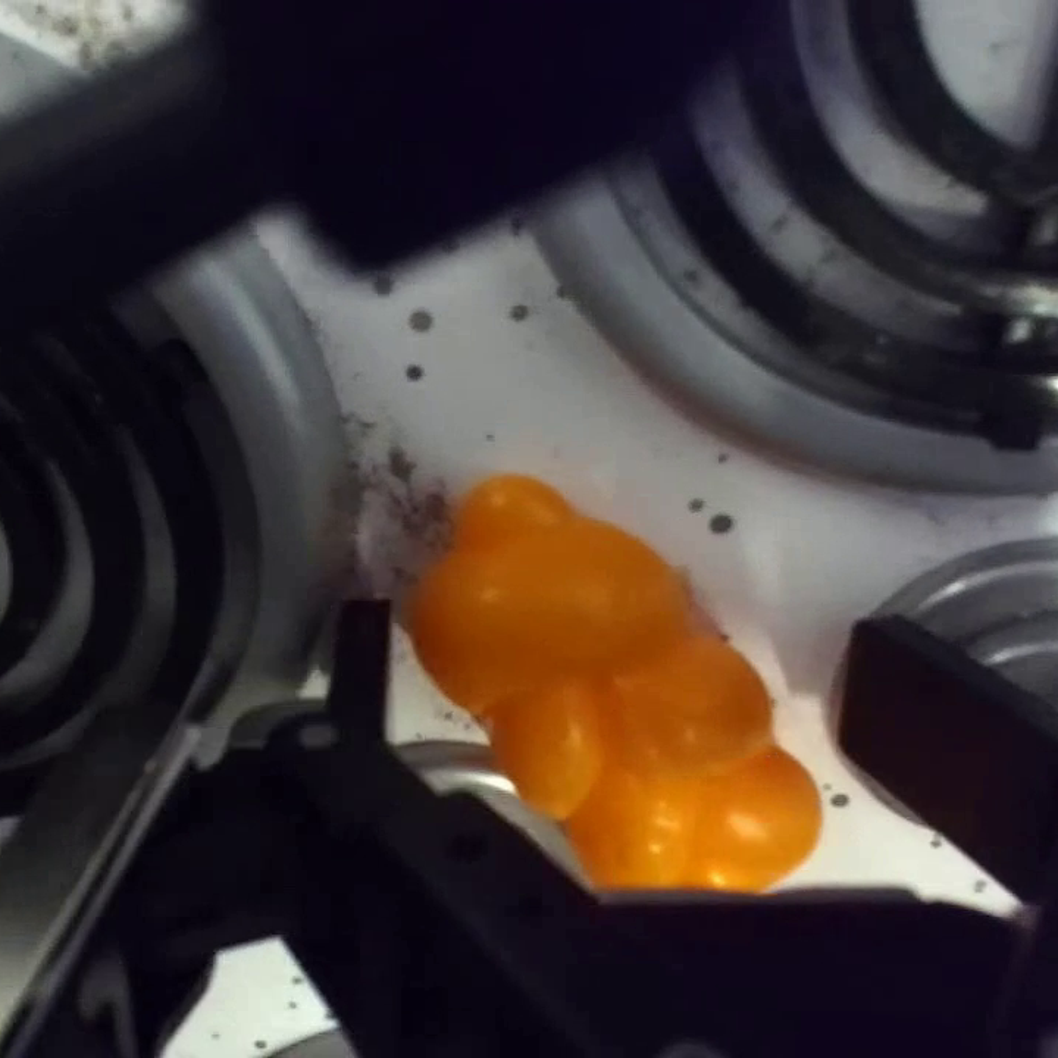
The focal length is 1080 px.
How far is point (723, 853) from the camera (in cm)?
15.0
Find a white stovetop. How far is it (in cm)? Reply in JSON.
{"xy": [523, 401], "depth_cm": 15.0}
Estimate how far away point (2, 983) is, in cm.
8.2
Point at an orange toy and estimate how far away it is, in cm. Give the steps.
Location: (620, 703)
Edge pixels: (510, 776), (700, 626)
Span in the image = √((700 − 510)² + (776 − 626)²) = 242 px
True span ≈ 3.4 cm
Distance = focal length × true span / span in the image = 1080 × 3.4 / 242 = 15.2 cm
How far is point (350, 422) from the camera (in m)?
0.154
